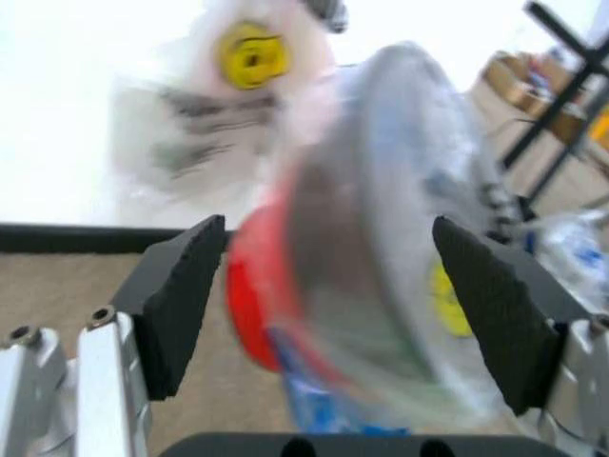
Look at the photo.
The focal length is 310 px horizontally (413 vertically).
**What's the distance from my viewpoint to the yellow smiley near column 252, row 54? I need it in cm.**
Looks like 39.6 centimetres.

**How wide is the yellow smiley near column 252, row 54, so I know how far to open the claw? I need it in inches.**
Something like 3.5 inches.

